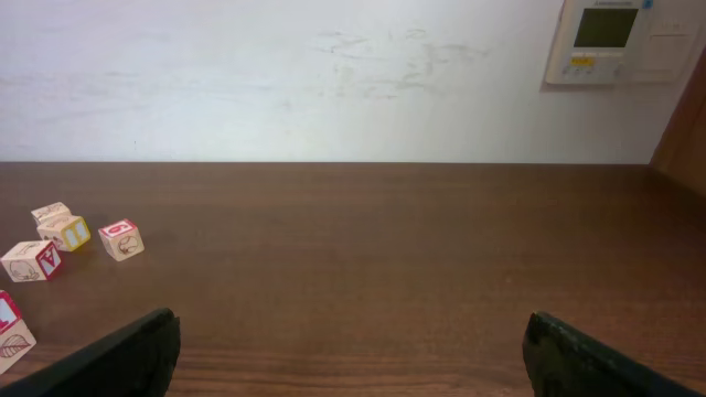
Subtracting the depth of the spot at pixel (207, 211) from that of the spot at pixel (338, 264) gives -9.5 cm.
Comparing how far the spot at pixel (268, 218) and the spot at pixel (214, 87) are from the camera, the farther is the spot at pixel (214, 87).
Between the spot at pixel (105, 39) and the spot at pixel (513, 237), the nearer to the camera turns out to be the spot at pixel (513, 237).
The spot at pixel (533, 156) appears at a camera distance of 63.6 cm.
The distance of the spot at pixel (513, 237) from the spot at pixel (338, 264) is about 22.0 cm.
